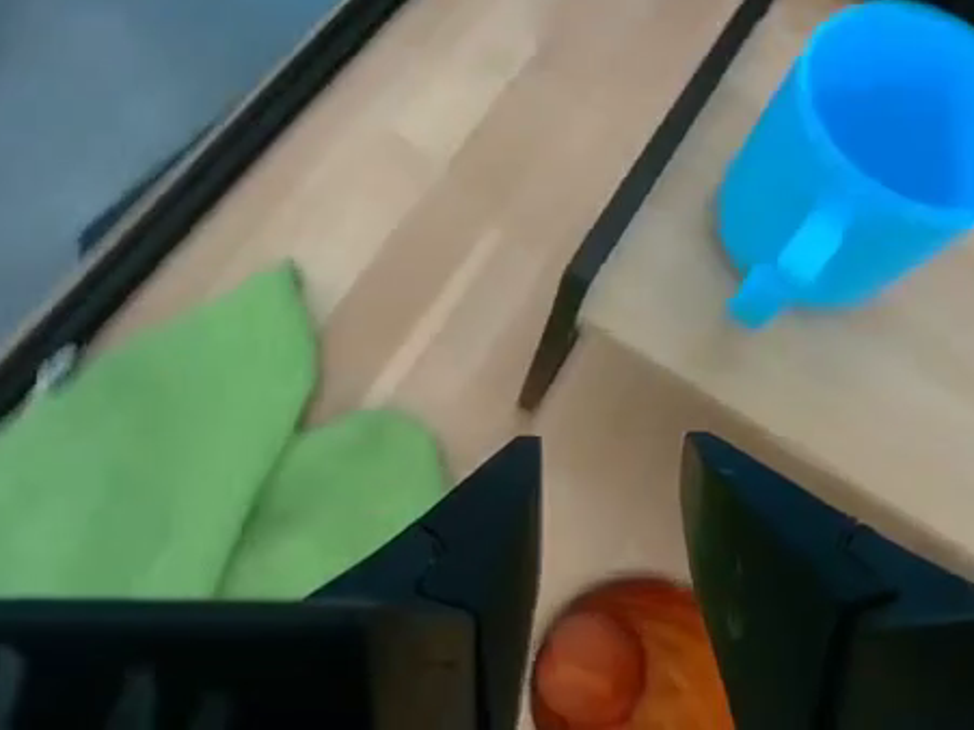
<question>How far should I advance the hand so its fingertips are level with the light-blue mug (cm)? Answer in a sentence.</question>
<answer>That'd be 20.1 centimeters.</answer>
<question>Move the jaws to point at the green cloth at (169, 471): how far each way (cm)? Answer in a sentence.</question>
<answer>The offset is 20.6 centimeters left and 12.9 centimeters down.</answer>
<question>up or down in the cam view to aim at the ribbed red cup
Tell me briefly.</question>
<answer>Down in the wrist-cam view.</answer>
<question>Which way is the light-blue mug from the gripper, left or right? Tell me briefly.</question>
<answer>Should be right.</answer>
